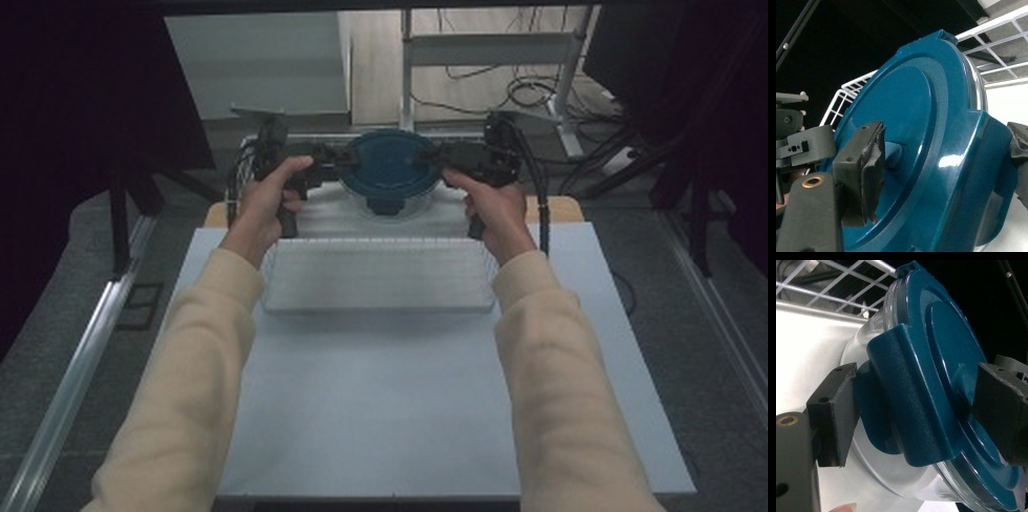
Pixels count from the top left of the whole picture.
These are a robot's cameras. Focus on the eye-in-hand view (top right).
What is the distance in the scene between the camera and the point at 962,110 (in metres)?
0.079

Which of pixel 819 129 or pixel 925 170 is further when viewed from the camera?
pixel 819 129

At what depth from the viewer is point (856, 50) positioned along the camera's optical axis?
1.312 metres

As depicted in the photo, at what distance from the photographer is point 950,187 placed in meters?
0.070

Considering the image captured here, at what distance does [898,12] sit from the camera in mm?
1424

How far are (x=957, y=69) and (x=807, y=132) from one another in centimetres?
11.7

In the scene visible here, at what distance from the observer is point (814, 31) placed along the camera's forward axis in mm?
1156

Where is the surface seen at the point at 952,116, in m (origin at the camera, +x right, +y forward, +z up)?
(0.019, 0.083, 0.004)

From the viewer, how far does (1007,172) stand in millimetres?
84

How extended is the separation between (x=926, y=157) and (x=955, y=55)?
0.046 metres

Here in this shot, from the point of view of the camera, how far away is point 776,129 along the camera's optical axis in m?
0.241

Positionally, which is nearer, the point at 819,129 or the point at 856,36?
the point at 819,129

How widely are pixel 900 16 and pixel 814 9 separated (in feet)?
1.744

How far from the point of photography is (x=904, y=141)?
10.2 centimetres

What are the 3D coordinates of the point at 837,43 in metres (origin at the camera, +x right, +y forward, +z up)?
(-0.334, 1.234, 0.433)

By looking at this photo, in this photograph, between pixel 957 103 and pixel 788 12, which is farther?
pixel 788 12

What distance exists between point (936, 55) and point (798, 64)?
114.4cm
